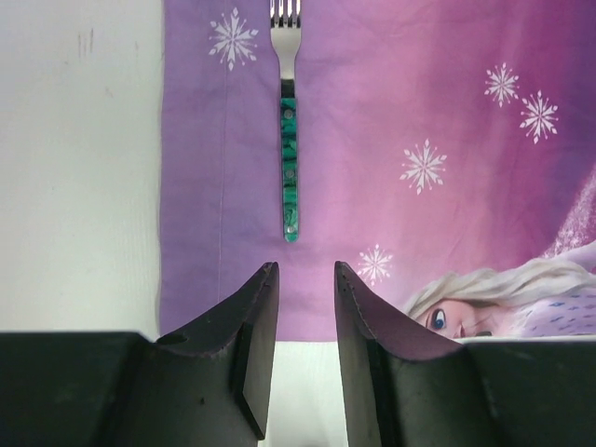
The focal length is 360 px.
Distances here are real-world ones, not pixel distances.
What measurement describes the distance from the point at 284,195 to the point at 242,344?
0.749 feet

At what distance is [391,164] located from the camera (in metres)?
0.303

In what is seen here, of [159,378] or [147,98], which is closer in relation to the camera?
[159,378]

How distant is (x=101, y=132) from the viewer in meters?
0.278

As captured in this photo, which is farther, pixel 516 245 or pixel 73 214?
pixel 516 245

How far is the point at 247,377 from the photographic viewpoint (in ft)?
0.240

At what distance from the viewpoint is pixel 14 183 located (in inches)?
10.90

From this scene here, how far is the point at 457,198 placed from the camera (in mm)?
316

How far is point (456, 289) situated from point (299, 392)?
0.174 m

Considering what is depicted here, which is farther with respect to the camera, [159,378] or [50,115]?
[50,115]

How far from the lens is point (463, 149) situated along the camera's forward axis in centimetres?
30.8

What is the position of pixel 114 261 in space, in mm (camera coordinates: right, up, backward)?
(-155, -30, -296)

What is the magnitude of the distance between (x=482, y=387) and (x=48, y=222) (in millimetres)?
334

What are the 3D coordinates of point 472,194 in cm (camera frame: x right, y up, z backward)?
(14.9, 2.6, -31.7)

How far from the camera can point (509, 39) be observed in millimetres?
300

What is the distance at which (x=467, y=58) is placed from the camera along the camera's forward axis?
0.298m

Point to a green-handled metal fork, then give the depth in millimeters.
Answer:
(291, 140), 289 millimeters

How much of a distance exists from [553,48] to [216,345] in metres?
0.374
